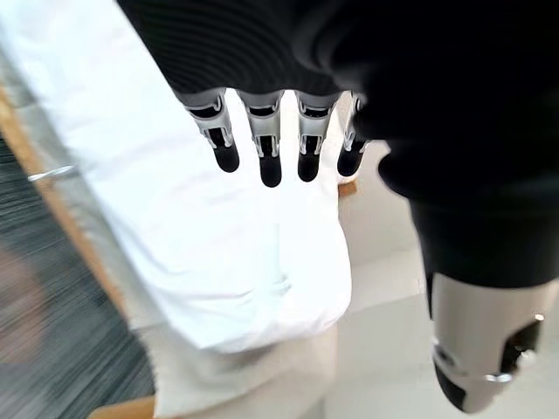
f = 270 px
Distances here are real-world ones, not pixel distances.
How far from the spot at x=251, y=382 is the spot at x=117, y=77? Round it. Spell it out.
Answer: forty-four centimetres
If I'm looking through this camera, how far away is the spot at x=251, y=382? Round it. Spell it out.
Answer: forty-three centimetres
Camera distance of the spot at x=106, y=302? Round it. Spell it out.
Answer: sixty-six centimetres
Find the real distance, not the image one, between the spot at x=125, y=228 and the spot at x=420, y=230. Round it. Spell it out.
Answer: thirty-one centimetres
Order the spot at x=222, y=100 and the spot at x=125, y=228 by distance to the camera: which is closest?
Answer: the spot at x=222, y=100
